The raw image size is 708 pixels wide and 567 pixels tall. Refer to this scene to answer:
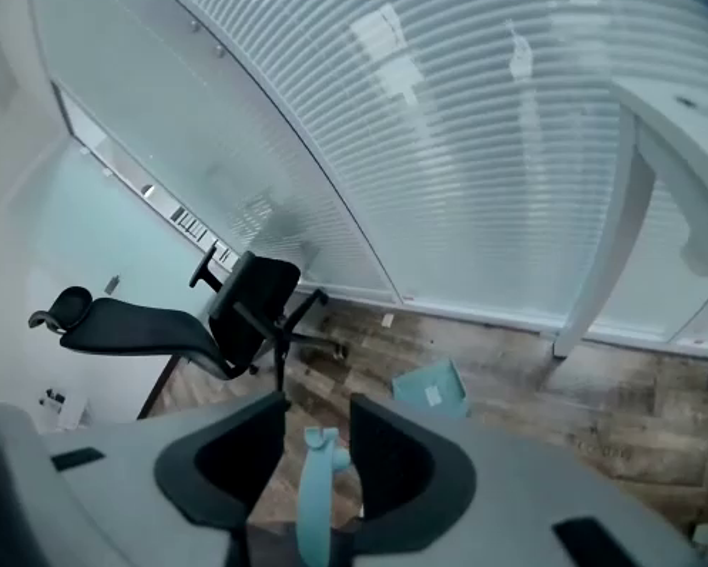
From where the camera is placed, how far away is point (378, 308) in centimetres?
100.1

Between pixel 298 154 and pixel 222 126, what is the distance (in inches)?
11.03

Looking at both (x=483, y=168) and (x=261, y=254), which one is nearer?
(x=483, y=168)

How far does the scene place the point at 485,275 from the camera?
0.62 metres

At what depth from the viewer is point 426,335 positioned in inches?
32.18

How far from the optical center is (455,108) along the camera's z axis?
315mm

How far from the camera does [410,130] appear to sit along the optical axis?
385mm

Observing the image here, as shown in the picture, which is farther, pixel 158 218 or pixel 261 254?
pixel 158 218

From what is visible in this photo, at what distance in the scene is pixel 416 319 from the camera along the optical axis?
0.88 m

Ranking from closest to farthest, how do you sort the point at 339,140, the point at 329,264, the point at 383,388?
the point at 339,140 < the point at 383,388 < the point at 329,264

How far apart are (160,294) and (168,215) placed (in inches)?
29.88

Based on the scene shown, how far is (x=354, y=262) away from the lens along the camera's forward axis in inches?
35.10

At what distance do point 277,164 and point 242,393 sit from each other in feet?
3.91

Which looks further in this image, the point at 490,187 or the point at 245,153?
the point at 245,153

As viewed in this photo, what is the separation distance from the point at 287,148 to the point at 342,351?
2.576 ft

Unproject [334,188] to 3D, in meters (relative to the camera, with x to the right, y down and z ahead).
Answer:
(-0.051, -0.264, 0.570)

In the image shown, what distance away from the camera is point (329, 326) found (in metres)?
1.08

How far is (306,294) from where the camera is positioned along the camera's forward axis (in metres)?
1.35

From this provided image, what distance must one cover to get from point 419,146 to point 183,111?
755 millimetres

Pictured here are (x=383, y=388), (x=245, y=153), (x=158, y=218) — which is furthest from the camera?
(x=158, y=218)

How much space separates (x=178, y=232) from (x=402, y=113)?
218.6cm

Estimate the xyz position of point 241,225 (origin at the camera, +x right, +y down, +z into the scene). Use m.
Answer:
(-0.570, -0.303, 0.991)

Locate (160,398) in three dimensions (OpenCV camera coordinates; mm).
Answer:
(-1802, 1095, 1392)
